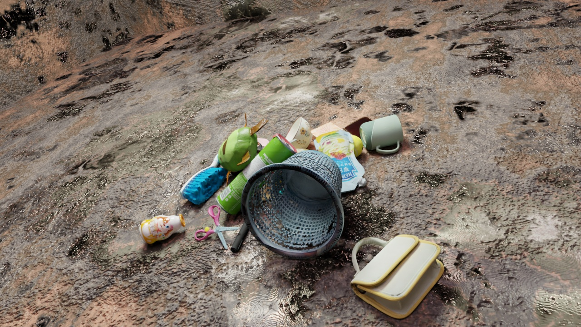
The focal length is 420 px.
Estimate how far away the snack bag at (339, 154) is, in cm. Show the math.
Opposite edges: (331, 131), (350, 191)
Actual size parallel to the image plane: about 16.8 cm
Size in the image = sqrt((350 - 331)^2 + (191 - 131)^2) = 63 px
Distance from the camera = focal length * actual size / size in the image = 420 * 16.8 / 63 = 112.0 cm
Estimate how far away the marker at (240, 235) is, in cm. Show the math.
Opposite edges: (246, 221), (231, 251)
Actual size parallel to the image plane: about 8.2 cm
Size in the image = sqrt((246 - 231)^2 + (251 - 221)^2) = 34 px
Distance from the camera = focal length * actual size / size in the image = 420 * 8.2 / 34 = 101.3 cm
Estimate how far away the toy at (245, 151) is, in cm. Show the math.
Opposite edges: (268, 120), (226, 174)
Actual size parallel to the image plane: about 19.0 cm
Size in the image = sqrt((268 - 226)^2 + (174 - 120)^2) = 68 px
Distance from the camera = focal length * actual size / size in the image = 420 * 19.0 / 68 = 117.4 cm
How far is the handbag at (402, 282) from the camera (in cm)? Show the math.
Opposite edges: (353, 268), (444, 268)
Actual size parallel to the image plane: about 17.6 cm
Size in the image = 444 - 353 = 91 px
Distance from the camera = focal length * actual size / size in the image = 420 * 17.6 / 91 = 81.2 cm
